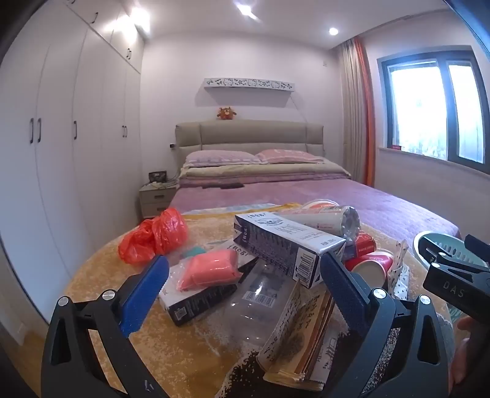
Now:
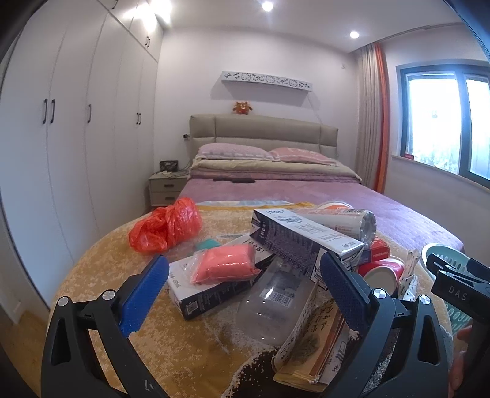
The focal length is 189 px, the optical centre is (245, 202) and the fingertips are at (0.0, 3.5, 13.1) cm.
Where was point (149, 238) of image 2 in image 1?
[138, 250]
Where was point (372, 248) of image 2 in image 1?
[357, 243]
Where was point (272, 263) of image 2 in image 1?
[256, 265]
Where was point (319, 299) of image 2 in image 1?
[307, 298]
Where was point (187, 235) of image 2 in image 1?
[174, 244]
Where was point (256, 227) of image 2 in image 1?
[239, 232]
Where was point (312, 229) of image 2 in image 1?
[292, 229]
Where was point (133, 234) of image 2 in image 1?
[122, 247]
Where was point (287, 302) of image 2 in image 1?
[269, 302]
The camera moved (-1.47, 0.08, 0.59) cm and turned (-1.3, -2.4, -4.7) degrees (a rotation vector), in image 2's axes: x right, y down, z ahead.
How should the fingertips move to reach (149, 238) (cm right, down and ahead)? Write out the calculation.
In image 1: (138, 250)
Lens distortion: too large to triangulate
Estimated depth: about 22.3 cm
Right of the camera: about -12.7 cm
Down from the camera: about 4.8 cm
From the fingertips = (right, down, depth) - fingertips = (-12.7, 4.8, 22.3) - (0.0, 3.5, 13.1) = (-12.7, 1.3, 9.2) cm
If I closed now, would that point be between the fingertips? no
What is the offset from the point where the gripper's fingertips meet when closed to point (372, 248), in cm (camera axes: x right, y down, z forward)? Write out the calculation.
In image 1: (357, 243)
Lens distortion: too large to triangulate
Estimated depth: about 19.0 cm
Right of the camera: about 15.8 cm
Down from the camera: about 5.7 cm
From the fingertips = (right, down, depth) - fingertips = (15.8, 5.7, 19.0) - (0.0, 3.5, 13.1) = (15.8, 2.2, 5.9) cm
If I closed now, would that point be between the fingertips? no
